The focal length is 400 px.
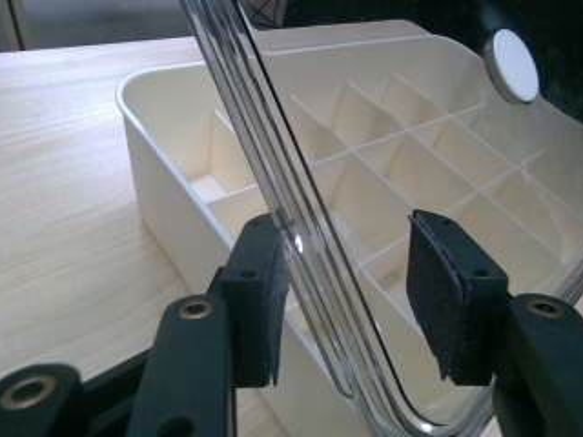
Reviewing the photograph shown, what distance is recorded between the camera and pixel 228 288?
73 millimetres

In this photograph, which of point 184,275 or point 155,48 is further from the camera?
point 155,48

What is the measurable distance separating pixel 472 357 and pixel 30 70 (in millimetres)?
340

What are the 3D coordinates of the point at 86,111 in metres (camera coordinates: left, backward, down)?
(0.141, -0.278, -0.073)

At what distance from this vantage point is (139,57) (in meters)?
0.34

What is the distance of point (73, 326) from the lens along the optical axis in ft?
0.60

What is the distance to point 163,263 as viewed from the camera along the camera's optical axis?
216 mm

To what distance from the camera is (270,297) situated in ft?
0.26

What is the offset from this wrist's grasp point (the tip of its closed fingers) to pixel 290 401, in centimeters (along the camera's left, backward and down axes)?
(1.5, -3.5, 6.1)

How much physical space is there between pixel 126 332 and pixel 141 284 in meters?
0.03

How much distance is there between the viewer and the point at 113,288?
0.656 feet

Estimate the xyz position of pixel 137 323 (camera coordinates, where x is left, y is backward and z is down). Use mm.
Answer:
(73, -192, 50)

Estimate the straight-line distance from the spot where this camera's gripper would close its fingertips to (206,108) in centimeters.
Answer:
15.1

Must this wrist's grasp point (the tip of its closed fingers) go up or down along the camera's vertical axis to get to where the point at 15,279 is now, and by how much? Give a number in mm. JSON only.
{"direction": "down", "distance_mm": 21}

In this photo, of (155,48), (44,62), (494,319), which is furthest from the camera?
(155,48)

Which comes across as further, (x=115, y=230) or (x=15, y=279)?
(x=115, y=230)

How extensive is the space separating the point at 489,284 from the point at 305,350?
5.3 centimetres

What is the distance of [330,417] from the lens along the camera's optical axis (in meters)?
0.12

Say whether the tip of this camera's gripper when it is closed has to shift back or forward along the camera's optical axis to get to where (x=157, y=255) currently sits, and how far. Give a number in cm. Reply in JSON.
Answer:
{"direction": "forward", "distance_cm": 10.5}

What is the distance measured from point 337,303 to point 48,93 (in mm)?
285

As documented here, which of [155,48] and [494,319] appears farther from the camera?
[155,48]

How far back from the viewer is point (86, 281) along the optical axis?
0.654 ft

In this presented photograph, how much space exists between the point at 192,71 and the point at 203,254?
0.10m

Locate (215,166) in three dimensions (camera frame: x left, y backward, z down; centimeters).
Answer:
(4.7, -25.0, -3.2)

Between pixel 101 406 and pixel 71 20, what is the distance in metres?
1.85

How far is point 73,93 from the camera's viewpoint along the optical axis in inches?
11.33

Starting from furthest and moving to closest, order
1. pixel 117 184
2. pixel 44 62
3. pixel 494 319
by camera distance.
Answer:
pixel 44 62, pixel 117 184, pixel 494 319
